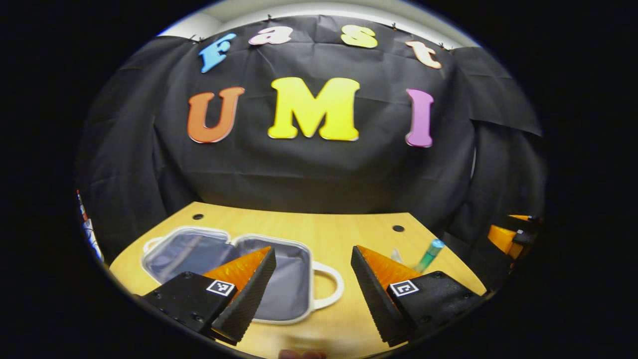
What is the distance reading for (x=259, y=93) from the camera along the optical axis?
476 millimetres

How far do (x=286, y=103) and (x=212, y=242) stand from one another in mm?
548

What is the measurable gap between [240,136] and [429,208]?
0.921 metres

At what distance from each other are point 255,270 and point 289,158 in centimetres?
49.8

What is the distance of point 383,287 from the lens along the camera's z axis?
0.068 m

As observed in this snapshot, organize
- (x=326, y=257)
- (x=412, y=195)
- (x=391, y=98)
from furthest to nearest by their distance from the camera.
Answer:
1. (x=412, y=195)
2. (x=391, y=98)
3. (x=326, y=257)

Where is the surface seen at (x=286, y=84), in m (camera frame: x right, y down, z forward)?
(-0.116, -0.400, 0.466)

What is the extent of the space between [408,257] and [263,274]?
0.452m

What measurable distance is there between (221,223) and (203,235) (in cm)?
15.2

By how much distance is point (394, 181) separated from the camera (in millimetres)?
585

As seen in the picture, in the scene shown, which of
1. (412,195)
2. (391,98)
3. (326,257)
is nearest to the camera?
(326,257)

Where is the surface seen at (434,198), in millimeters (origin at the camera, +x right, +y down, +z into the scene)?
(562, 91, 607)

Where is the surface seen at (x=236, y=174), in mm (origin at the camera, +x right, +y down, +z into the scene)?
(-329, -33, 576)

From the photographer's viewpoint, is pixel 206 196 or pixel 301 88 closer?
pixel 301 88

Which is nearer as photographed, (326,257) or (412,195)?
(326,257)

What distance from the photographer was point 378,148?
0.542 metres

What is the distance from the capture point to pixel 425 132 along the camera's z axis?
511 mm

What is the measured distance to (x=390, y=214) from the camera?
645 mm

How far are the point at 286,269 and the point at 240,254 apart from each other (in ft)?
0.407

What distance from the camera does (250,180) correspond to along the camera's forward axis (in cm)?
58.5

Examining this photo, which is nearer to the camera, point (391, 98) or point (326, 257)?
point (326, 257)

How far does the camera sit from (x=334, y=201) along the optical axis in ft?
2.012

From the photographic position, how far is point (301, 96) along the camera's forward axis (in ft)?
1.588
